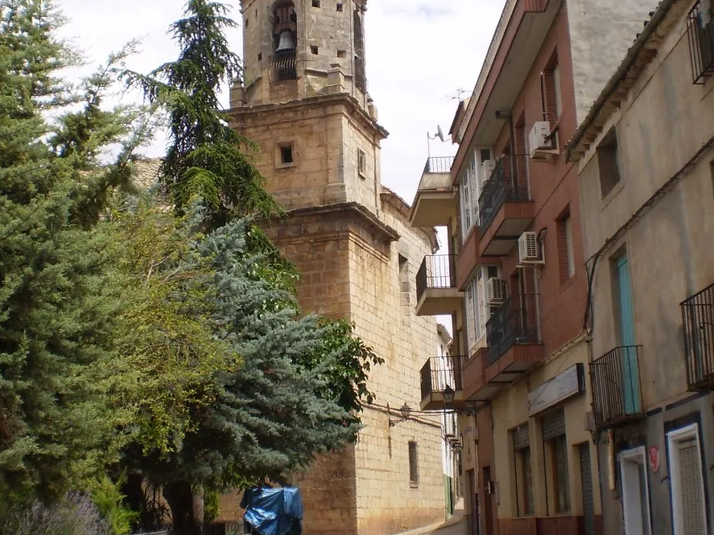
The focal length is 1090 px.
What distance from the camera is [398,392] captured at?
41.0 meters

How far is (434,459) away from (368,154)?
1335 cm

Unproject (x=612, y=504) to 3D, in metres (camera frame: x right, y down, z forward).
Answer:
(3.82, 3.54, 16.27)

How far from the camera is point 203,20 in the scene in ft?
74.2

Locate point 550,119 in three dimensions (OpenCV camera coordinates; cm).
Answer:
(355, -271, 2005)

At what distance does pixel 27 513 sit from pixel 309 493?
89.9 ft

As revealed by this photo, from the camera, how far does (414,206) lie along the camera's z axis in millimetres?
31582

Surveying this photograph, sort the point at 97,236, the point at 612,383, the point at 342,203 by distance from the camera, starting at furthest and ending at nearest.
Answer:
the point at 342,203 → the point at 612,383 → the point at 97,236

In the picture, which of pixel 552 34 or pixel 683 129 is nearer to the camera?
pixel 683 129

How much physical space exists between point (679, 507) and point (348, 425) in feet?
24.4

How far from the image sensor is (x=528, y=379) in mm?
22945

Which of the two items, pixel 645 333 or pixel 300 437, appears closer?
pixel 645 333

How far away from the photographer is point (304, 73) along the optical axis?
3868 cm

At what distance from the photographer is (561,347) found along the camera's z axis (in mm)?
19555

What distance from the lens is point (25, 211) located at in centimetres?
657

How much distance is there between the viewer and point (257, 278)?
19392 millimetres

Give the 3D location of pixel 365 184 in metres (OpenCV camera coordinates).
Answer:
(0.29, -3.03, 39.97)

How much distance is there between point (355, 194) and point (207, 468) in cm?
2326

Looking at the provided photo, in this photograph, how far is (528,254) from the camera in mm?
20910

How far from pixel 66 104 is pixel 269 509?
24.9 metres

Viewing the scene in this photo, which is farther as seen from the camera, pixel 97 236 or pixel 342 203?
pixel 342 203

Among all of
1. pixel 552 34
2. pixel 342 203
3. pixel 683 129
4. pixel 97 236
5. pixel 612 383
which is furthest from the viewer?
pixel 342 203

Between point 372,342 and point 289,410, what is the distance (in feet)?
69.6
